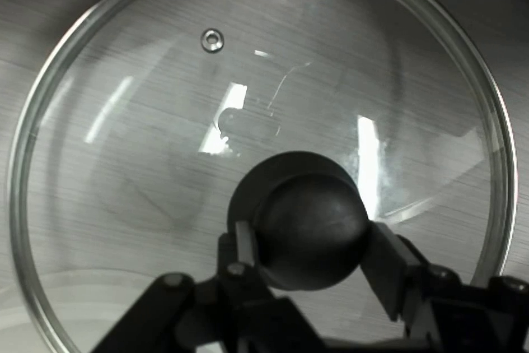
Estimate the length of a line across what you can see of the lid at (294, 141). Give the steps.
Actual size ≈ 23.7 cm
Edge pixels: (8, 201), (501, 98)
Apparent size = √((501 − 8)² + (201 − 98)²) = 504 px
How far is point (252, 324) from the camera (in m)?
0.097
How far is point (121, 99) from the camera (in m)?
0.215
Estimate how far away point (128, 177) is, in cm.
23.5
